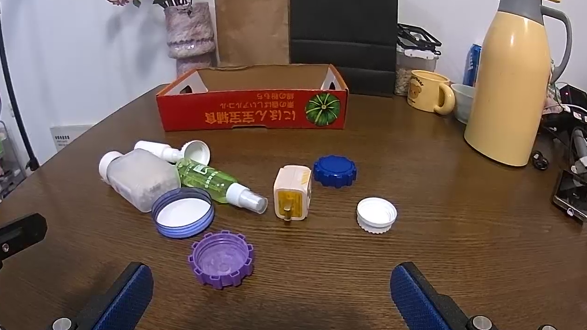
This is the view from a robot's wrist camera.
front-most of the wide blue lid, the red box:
the wide blue lid
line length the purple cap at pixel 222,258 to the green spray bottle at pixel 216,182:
9.3 cm
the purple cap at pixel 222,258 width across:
5.3 cm
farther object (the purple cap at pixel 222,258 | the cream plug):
the cream plug
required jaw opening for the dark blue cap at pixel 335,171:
5.3 cm
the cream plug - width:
3.6 cm
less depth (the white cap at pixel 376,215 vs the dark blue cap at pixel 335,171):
the white cap
